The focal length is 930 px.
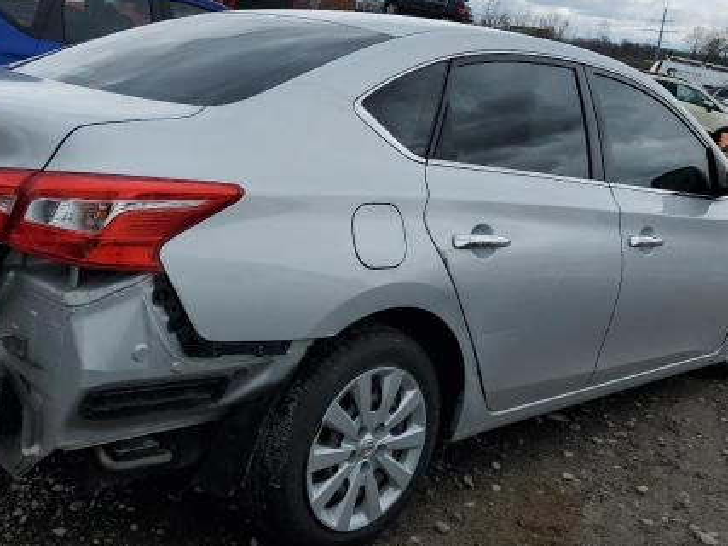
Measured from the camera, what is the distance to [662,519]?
3524mm

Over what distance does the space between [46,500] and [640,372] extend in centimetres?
245

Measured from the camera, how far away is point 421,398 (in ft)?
9.72

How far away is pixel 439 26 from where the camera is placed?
10.8 feet

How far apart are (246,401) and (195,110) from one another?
0.81 m

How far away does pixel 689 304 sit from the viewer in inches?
163

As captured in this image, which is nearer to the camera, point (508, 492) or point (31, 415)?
point (31, 415)

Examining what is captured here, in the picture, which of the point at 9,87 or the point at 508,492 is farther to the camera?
the point at 508,492

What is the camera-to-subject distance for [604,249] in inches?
138

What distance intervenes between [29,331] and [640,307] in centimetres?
246

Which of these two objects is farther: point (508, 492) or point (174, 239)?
point (508, 492)

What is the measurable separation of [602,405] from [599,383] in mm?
848

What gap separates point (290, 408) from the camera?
2589mm

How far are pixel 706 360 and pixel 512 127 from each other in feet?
6.21

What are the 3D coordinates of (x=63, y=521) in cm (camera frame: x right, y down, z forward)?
(-95, 79, 294)

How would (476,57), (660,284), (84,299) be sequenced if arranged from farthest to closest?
(660,284) > (476,57) > (84,299)

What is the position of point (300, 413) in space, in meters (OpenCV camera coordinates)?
(-0.18, 0.39, 2.60)

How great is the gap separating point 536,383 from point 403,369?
75 centimetres

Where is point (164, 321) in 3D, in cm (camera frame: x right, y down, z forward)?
(-49, 12, 228)

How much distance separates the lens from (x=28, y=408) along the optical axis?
7.48ft

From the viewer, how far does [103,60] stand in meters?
3.23

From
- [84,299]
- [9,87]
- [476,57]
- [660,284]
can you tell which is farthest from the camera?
[660,284]

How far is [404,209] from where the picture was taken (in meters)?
2.77
